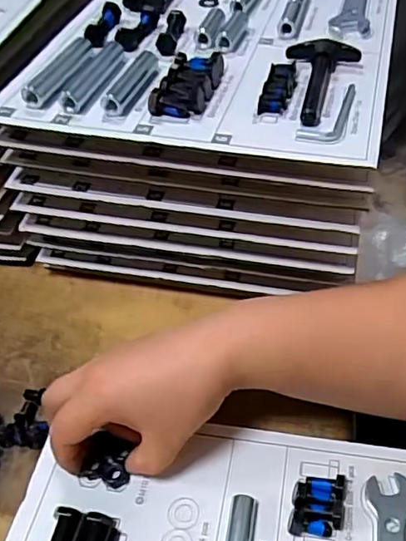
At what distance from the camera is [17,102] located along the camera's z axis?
0.421 metres

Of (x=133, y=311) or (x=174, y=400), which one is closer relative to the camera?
(x=174, y=400)

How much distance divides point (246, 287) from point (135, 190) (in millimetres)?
122

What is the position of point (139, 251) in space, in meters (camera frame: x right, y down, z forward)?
(-0.052, -0.014, 0.466)

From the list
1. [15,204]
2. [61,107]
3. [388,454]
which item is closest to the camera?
[388,454]

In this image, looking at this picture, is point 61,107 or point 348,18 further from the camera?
point 348,18

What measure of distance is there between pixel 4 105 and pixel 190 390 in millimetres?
249

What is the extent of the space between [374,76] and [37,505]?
402 mm

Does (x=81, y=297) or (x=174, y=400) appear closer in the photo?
(x=174, y=400)

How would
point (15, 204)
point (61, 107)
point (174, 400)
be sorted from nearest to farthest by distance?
point (174, 400)
point (61, 107)
point (15, 204)

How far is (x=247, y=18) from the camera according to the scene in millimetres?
514

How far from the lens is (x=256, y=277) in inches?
18.09

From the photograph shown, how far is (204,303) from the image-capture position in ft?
1.571

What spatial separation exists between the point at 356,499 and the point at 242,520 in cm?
7.9

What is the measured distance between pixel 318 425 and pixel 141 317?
17.9 centimetres

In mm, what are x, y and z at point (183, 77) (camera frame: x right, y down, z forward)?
(-13, -141, 426)

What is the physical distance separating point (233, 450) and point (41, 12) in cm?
41.9

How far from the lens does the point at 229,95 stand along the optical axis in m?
0.426

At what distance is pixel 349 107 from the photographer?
403mm

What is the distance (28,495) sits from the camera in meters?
0.363

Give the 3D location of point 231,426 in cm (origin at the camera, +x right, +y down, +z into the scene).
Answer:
(2.1, 11.5, 38.9)

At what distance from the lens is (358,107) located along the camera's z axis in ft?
1.319

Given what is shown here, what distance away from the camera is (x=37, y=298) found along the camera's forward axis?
0.501 meters
